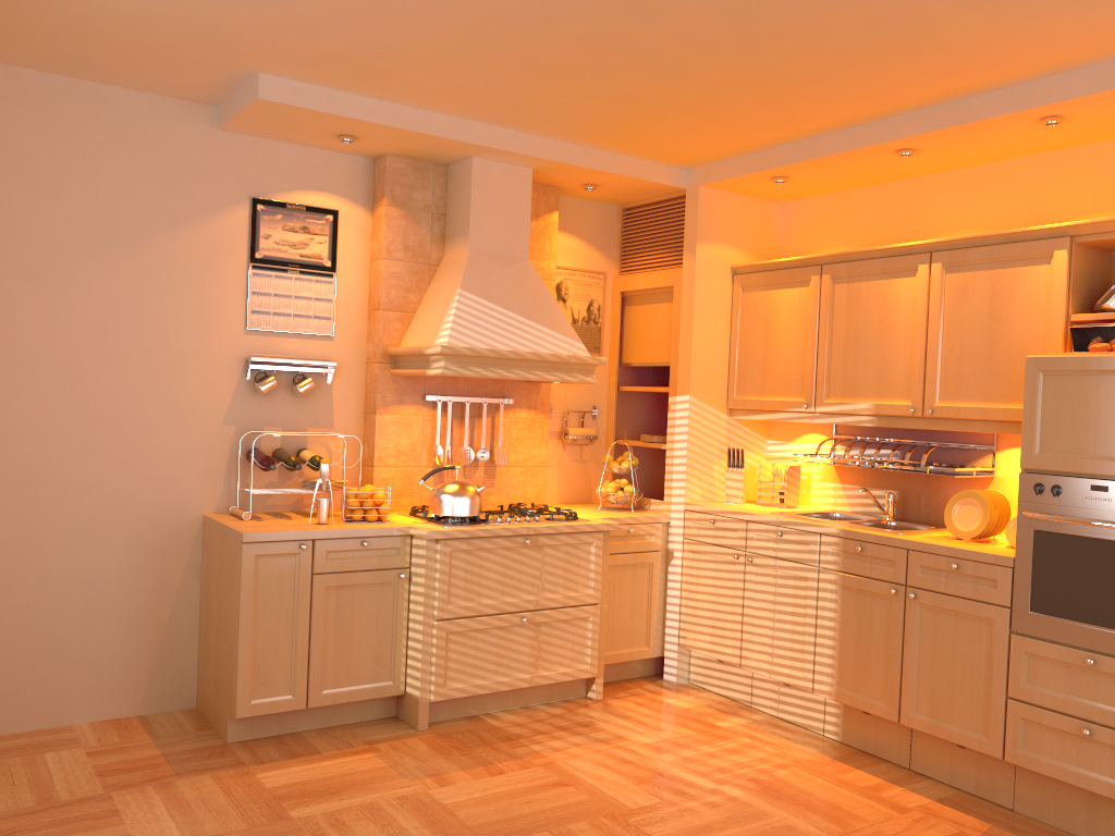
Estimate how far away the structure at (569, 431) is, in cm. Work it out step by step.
Opposite edges: (552, 412), (598, 412)
Actual span ≈ 25.9 cm
Span in the image = 598 - 552 = 46 px
Focal length ≈ 970 px
Depth = focal length · actual span / span in the image = 970 · 25.9 / 46 = 546.2 cm
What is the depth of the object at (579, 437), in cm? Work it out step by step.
Opposite edges: (561, 435), (597, 436)
Actual span ≈ 20.3 cm
Span in the image = √((597 - 561)² + (436 - 435)²) = 36 px
Depth = focal length · actual span / span in the image = 970 · 20.3 / 36 = 547.0 cm
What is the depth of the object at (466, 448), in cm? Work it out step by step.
Opposite edges: (466, 399), (471, 463)
Actual span ≈ 32.1 cm
Span in the image = √((471 - 466)² + (463 - 399)²) = 64 px
Depth = focal length · actual span / span in the image = 970 · 32.1 / 64 = 486.5 cm
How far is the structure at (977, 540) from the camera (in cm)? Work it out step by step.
Opposite edges: (950, 539), (1000, 539)
Actual span ≈ 20.7 cm
Span in the image = 1000 - 950 = 50 px
Depth = focal length · actual span / span in the image = 970 · 20.7 / 50 = 401.6 cm
